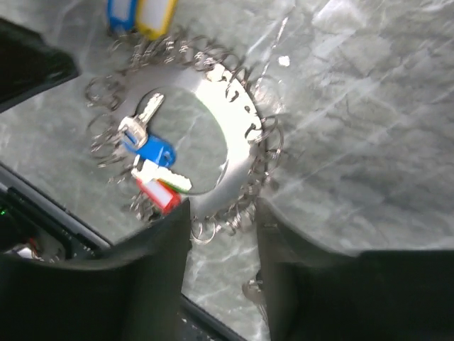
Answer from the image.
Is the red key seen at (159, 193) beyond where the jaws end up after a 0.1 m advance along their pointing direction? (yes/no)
No.
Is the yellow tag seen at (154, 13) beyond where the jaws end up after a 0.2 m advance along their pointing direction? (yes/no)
No.
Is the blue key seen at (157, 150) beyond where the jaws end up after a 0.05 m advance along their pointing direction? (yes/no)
Yes.
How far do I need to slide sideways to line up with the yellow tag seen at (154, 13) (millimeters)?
45 mm left.
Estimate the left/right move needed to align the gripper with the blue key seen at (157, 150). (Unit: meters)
0.055 m left.
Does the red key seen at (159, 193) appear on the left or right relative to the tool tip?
Left.
